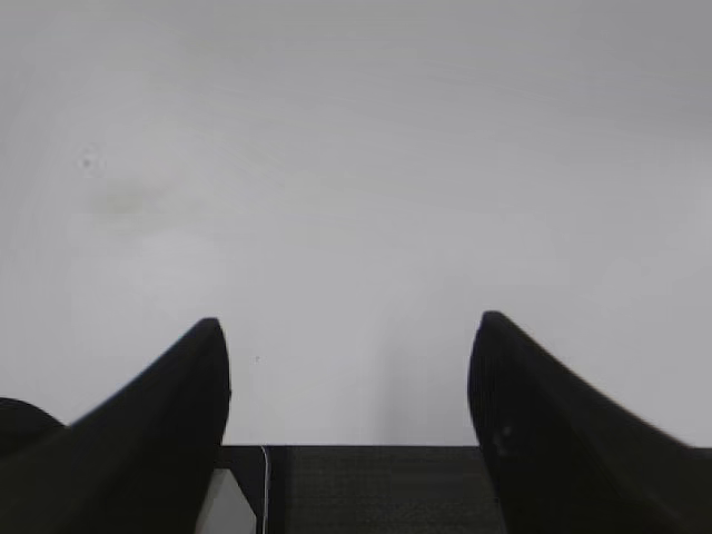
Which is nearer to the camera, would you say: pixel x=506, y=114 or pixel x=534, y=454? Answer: pixel x=534, y=454
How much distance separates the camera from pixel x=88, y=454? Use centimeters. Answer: 7.1
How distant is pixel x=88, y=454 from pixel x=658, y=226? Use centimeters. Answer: 32.8
